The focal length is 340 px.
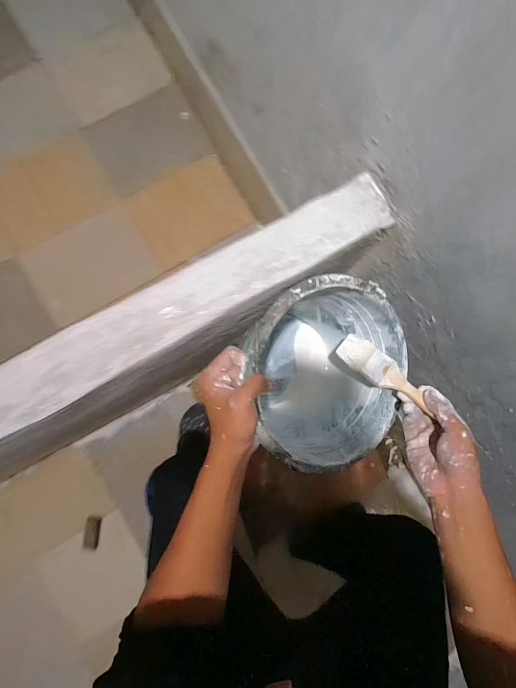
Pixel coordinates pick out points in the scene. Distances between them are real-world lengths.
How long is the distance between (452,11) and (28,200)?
1317 millimetres

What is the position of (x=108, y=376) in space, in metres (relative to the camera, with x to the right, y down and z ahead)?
(-0.225, 0.050, 0.507)

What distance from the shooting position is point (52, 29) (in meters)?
1.292

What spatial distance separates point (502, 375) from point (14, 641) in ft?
5.285

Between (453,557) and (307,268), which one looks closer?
(453,557)

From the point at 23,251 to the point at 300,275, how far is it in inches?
41.98

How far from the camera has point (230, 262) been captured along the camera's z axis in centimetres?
52.4

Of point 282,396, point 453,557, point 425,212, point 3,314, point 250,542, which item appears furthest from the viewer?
point 3,314

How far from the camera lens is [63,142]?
4.247ft

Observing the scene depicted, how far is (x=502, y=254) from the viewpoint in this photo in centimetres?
40.7

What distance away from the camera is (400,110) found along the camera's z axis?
441 millimetres

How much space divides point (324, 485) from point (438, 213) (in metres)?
0.922

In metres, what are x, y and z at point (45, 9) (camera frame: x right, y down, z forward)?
(-0.805, -1.268, 1.274)

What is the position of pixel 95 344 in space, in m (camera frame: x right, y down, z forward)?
(-0.244, 0.000, 0.505)

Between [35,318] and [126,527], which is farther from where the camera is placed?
[35,318]

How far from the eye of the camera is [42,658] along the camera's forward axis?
3.555ft

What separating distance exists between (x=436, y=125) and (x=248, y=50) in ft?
1.619

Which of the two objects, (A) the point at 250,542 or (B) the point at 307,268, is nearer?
(B) the point at 307,268

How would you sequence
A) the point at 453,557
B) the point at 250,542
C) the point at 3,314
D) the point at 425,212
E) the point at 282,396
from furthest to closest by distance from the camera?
the point at 3,314
the point at 250,542
the point at 282,396
the point at 425,212
the point at 453,557

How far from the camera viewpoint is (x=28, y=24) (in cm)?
127.0

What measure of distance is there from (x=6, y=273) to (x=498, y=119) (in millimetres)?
1384

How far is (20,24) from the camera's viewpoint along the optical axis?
4.137ft

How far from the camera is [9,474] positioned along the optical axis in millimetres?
1029
